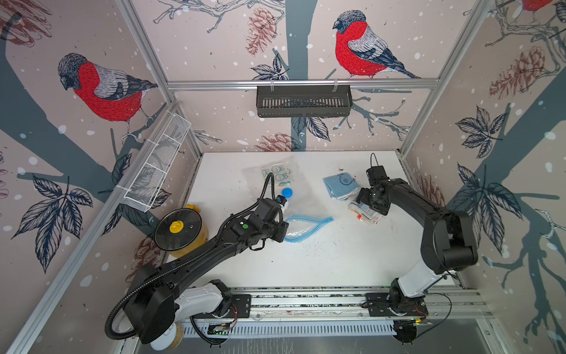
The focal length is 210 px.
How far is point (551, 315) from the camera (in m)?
0.552
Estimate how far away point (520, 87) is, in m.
0.586
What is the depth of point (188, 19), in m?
0.780
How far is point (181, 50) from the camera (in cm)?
85.6
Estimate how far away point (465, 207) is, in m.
0.806
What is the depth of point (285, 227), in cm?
71.1
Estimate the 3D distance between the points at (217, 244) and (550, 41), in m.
0.940
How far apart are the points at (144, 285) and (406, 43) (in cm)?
111.2
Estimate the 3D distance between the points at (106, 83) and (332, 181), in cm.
94.9
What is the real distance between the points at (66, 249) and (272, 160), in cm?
84.7
